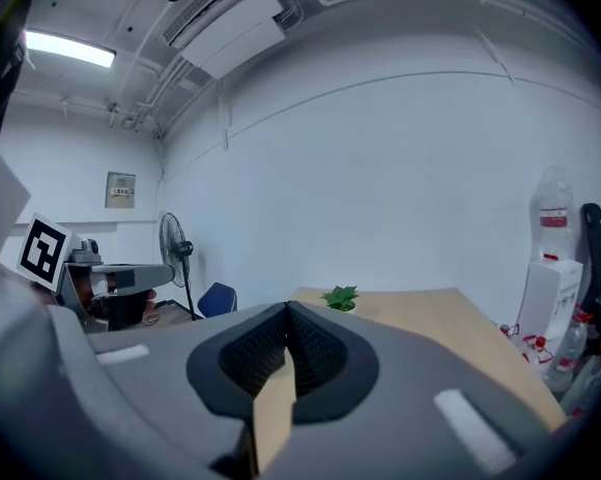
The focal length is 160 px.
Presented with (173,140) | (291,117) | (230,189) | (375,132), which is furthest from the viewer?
(173,140)

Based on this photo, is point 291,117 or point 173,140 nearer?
point 291,117

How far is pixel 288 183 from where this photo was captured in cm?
110.8

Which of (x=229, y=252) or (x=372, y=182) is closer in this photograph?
(x=372, y=182)

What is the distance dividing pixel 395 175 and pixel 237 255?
1380mm

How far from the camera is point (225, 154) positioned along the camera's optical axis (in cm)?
136.3

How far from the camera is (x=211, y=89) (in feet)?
4.470

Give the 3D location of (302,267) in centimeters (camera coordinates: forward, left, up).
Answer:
(112.4, -1.2, -19.8)

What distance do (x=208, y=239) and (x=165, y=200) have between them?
153.8 centimetres

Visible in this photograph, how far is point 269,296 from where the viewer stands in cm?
126.9

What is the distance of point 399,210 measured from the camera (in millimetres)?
838

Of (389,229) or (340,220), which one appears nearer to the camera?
(389,229)

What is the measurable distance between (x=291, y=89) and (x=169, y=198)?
2.365 metres

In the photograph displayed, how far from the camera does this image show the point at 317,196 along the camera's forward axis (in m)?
1.029

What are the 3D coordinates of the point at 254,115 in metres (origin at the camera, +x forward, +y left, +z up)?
(1.179, 0.417, 1.178)

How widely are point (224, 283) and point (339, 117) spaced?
180.7cm

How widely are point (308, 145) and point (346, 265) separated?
87.7 centimetres

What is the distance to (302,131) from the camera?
102.0 cm

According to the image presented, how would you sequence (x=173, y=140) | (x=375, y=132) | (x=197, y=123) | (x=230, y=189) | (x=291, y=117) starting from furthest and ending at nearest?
(x=173, y=140)
(x=197, y=123)
(x=230, y=189)
(x=291, y=117)
(x=375, y=132)

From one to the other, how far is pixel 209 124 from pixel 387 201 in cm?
211.2

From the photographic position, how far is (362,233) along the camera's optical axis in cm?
93.9

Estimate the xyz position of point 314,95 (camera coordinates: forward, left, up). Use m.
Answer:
(0.941, -0.134, 1.119)

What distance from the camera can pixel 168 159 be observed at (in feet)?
6.547
